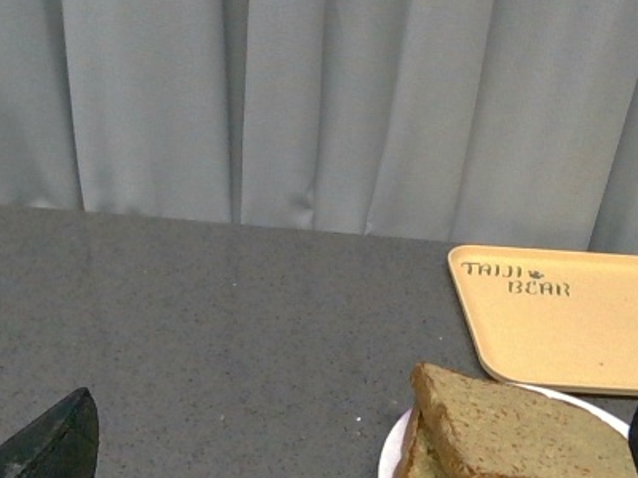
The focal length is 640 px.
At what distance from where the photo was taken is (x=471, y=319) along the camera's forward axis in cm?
58.7

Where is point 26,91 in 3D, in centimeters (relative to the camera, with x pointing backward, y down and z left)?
(-67.9, -15.6, 31.0)

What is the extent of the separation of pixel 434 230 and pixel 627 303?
21.5cm

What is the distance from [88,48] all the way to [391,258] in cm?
38.3

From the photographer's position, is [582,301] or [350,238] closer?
[582,301]

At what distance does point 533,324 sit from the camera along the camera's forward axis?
1.990ft

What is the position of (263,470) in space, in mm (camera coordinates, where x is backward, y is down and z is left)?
(-417, 157, 37)

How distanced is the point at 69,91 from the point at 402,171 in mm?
368

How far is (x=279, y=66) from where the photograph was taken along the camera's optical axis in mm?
640

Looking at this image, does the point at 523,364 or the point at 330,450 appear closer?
the point at 330,450

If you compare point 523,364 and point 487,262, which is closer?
point 523,364

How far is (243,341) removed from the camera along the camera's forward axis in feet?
1.798

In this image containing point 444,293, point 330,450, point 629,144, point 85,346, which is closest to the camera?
point 330,450

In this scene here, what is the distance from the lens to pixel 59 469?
0.263ft

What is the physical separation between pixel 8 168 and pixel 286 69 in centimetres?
34.4

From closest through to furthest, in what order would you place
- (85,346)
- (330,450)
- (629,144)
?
(330,450), (85,346), (629,144)

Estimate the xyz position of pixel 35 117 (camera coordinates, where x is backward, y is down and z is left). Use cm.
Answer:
(-69.6, -13.2, 30.9)

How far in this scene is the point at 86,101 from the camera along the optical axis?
2.239ft

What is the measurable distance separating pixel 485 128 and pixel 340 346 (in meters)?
0.288

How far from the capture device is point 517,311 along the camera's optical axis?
625 millimetres

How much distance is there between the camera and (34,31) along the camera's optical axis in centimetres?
65.0

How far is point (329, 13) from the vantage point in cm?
63.4

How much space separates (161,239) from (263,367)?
0.250 m
